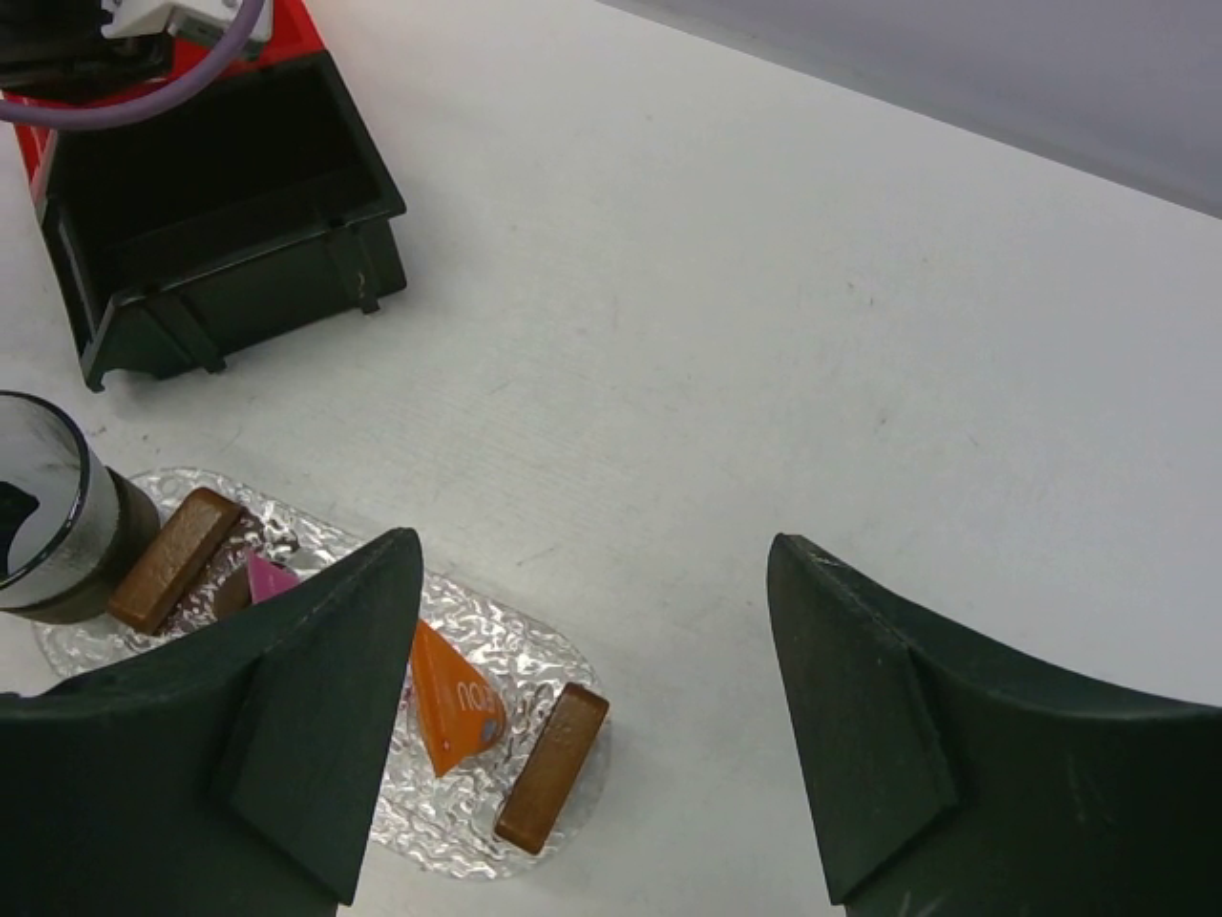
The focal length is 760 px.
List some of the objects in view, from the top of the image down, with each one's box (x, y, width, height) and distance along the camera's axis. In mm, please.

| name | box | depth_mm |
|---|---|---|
| dark green plastic bin | [40, 52, 367, 340] | 457 |
| brown wooden block | [109, 489, 133, 145] | 287 |
| orange cone | [411, 621, 95, 157] | 230 |
| brown wooden block | [495, 684, 114, 172] | 267 |

